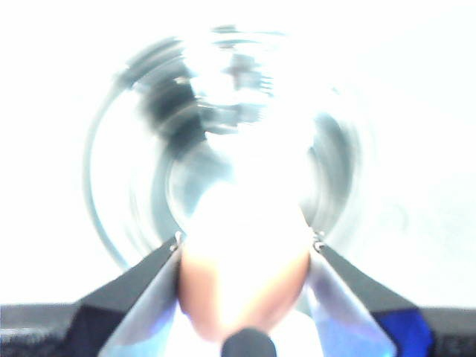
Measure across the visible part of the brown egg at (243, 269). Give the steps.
Physical span ≈ 4.6 cm
Endpoints: (182, 256), (302, 282)
Span in the image = √((302 − 182)² + (282 − 256)²) = 123 px
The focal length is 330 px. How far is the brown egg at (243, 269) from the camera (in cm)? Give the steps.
Depth = focal length × physical span ÷ span in the image = 330 × 4.6 ÷ 123 = 12.3 cm
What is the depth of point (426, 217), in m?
0.371
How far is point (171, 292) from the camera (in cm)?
13.2
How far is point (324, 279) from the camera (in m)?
0.129
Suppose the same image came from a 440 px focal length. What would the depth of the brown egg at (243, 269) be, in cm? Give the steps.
Depth = focal length × physical span ÷ span in the image = 440 × 4.6 ÷ 123 = 16.5 cm
